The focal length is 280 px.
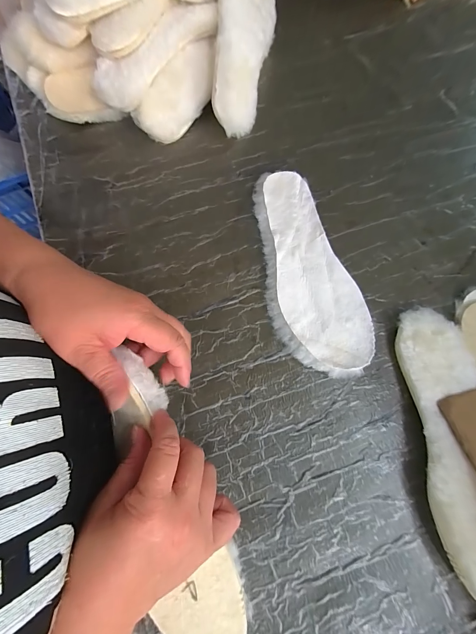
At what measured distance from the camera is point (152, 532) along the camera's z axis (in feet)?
0.548

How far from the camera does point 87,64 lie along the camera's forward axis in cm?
37.0

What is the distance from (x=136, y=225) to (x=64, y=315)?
0.202 meters

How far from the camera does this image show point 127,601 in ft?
0.557

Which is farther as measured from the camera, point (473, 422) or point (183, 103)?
point (183, 103)

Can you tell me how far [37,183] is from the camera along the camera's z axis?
365 mm

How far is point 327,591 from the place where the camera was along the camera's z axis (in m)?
0.249

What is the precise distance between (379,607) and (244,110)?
564mm

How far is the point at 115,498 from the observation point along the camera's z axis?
191 millimetres

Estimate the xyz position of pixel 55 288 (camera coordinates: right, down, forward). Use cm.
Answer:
(-13.0, -2.0, 19.8)

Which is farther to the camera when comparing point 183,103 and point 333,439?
point 183,103

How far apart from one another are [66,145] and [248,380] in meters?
0.411

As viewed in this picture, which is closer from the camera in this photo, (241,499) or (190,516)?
(190,516)

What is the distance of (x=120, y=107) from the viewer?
0.363 meters

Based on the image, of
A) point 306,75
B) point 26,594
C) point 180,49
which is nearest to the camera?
point 26,594

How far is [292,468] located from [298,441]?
0.027 m

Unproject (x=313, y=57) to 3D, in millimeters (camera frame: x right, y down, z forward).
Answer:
(123, -423, 453)

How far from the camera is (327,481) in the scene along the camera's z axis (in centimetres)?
27.6

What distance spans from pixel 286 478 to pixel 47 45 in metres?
0.578

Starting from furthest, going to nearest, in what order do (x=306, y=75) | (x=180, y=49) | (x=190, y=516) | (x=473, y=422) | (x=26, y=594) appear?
1. (x=306, y=75)
2. (x=180, y=49)
3. (x=473, y=422)
4. (x=190, y=516)
5. (x=26, y=594)

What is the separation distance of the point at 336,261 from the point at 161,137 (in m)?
0.295

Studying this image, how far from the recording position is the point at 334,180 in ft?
1.252

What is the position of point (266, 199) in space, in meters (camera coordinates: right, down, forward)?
(0.036, -0.149, 0.353)
